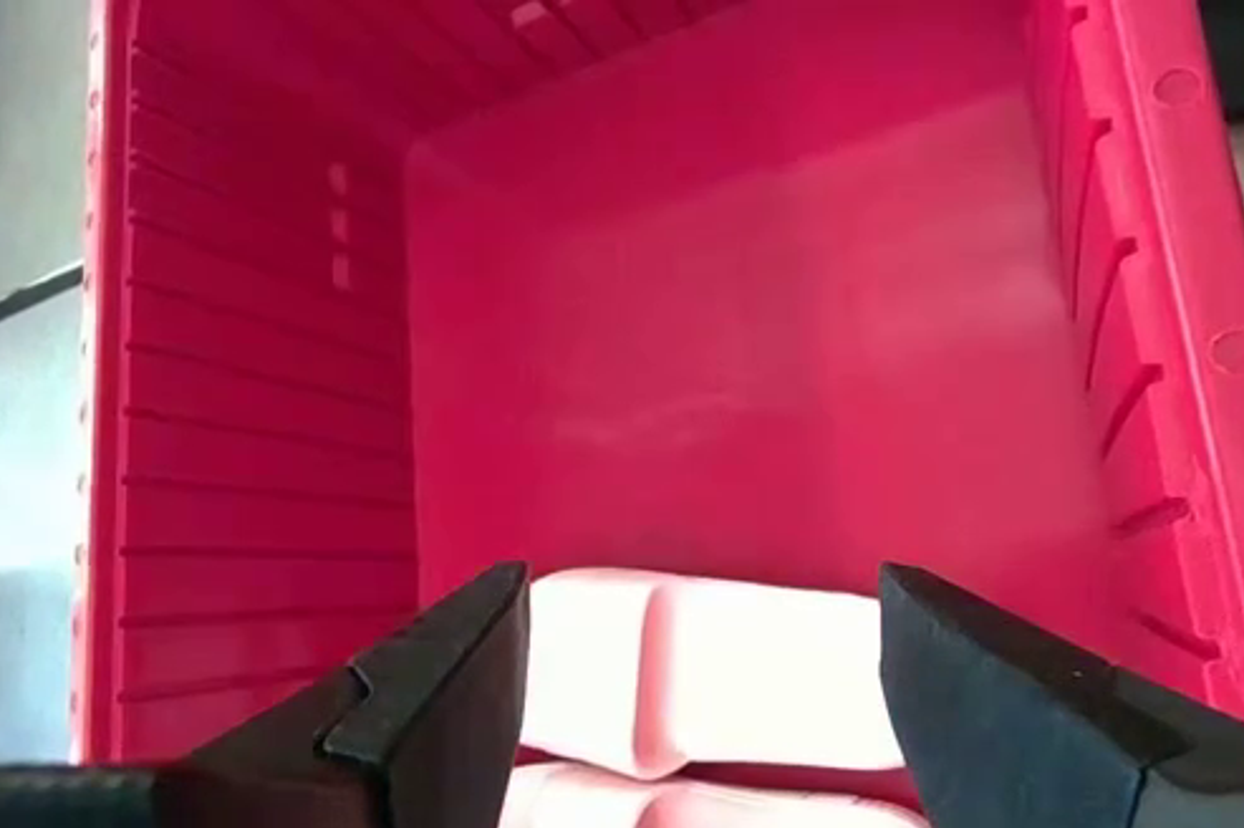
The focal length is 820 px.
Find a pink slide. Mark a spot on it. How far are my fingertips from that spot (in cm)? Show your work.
Where the fingertips would meet: pixel (717, 605), depth ~ 11.0 cm
Pink slide: pixel (690, 667), depth ~ 39.2 cm
Forward = object depth - fingertip depth = 39.2 - 11.0 = 28.2 cm
Right of the fingertips ~ 1.3 cm
Down from the fingertips ~ 7.9 cm
Straight-line distance = sqrt(forward**2 + right**2 + down**2) = sqrt(28.2**2 + 1.3**2 + 7.9**2) = 29.3 cm
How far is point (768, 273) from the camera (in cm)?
43.7
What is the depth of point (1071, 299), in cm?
35.5
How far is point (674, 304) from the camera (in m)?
0.459
